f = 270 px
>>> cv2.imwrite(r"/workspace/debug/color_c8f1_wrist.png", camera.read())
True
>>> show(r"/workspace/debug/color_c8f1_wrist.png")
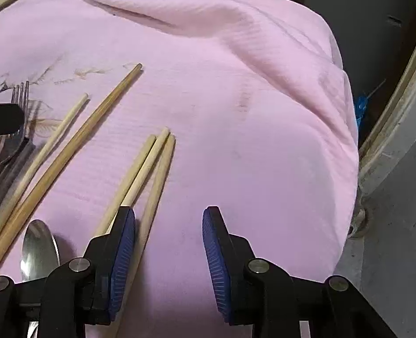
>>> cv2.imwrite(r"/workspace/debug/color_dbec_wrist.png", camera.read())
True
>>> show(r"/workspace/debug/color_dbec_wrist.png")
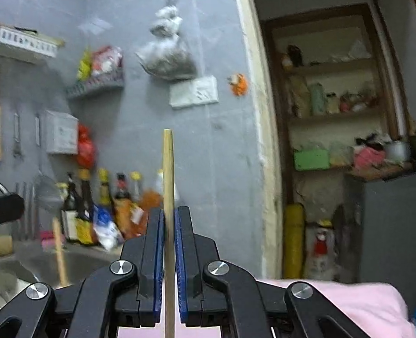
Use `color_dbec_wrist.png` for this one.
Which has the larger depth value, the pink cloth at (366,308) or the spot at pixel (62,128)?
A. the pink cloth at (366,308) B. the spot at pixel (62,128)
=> B
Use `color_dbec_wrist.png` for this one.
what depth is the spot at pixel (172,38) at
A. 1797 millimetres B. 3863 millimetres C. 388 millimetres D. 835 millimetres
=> D
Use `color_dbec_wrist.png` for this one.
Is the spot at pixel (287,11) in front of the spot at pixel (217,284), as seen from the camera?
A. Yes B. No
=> B
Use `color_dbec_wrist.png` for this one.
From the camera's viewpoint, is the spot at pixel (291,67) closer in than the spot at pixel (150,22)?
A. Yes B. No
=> B
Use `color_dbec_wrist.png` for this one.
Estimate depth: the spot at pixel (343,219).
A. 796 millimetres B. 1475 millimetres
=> B
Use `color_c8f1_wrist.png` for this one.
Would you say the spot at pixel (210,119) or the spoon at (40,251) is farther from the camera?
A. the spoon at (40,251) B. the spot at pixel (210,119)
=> B
